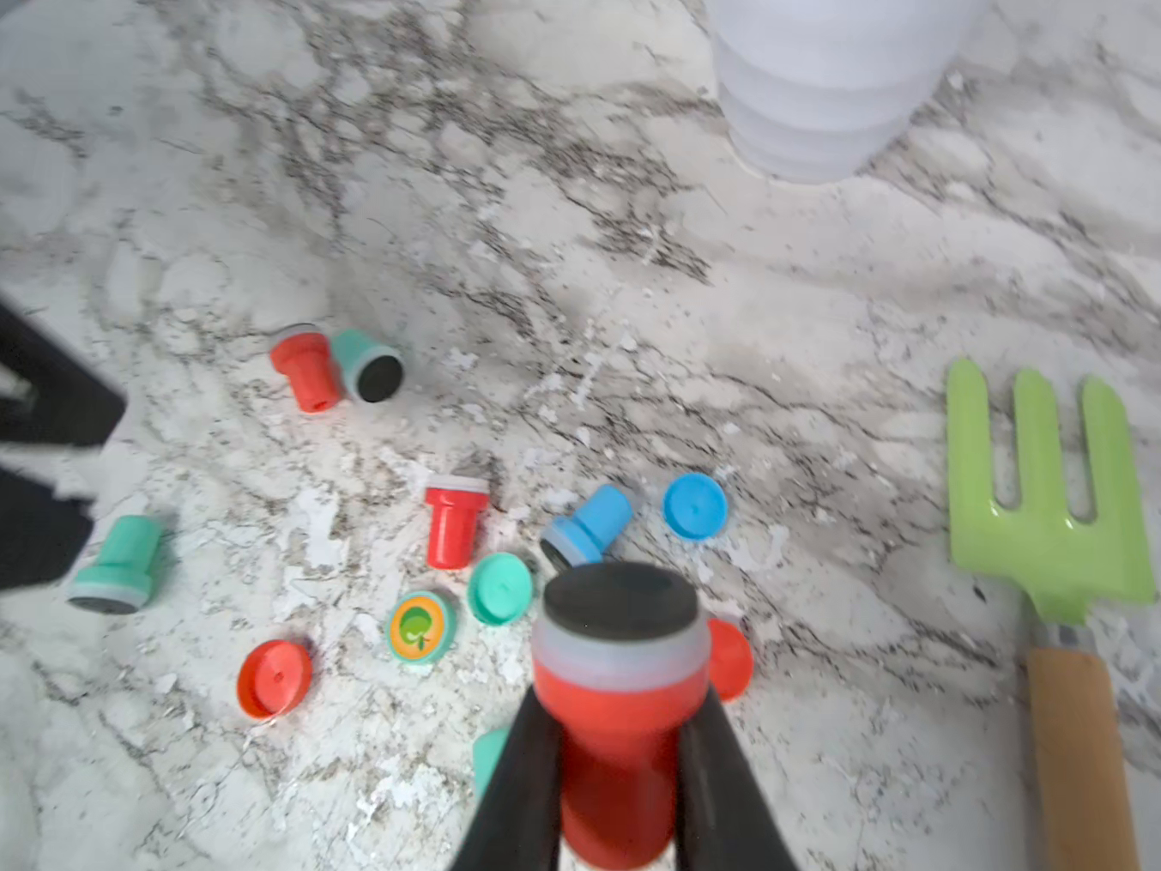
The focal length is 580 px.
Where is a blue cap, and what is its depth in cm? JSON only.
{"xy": [694, 500], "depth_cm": 24.2}
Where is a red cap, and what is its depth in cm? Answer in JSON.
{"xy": [276, 672], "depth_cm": 23.2}
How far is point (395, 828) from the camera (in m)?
0.210
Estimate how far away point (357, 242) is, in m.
0.316
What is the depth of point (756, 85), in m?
0.254
